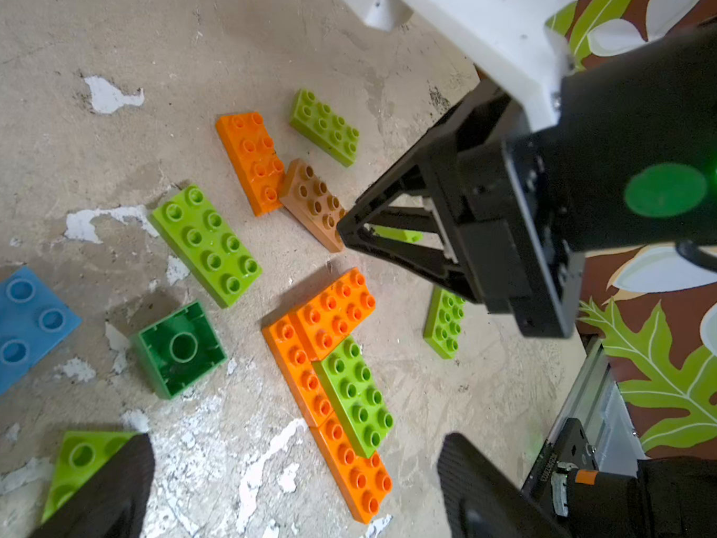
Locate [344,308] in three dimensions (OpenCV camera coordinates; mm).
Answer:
(-11, 25, 238)

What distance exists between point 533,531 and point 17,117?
0.231 m

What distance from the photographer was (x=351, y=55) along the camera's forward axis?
0.345 m

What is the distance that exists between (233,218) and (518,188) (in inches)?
6.48

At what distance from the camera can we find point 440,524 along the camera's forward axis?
28.5 centimetres

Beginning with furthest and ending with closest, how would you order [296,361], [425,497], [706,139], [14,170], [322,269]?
[425,497], [322,269], [296,361], [14,170], [706,139]

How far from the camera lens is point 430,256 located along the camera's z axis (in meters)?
0.170

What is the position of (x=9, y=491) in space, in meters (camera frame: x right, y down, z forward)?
(-0.133, 0.080, 0.117)

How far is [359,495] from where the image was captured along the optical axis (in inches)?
8.90

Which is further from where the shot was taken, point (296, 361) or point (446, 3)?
point (296, 361)

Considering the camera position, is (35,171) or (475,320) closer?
(35,171)

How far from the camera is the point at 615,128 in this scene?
0.359 feet

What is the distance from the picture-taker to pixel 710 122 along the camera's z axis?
99mm

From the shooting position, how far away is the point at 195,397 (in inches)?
6.87

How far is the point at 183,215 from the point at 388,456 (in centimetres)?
20.8

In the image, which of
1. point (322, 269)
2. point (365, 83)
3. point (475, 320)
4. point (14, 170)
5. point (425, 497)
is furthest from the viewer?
point (475, 320)

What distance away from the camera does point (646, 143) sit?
0.348ft

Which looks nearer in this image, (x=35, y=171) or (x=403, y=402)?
(x=35, y=171)

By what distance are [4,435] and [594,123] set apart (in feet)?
0.743

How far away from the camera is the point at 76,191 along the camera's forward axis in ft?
0.498

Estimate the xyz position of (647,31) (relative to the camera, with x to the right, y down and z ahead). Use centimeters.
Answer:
(36.1, -28.5, 50.9)

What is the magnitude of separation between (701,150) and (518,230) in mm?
43

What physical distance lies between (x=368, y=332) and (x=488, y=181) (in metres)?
0.188
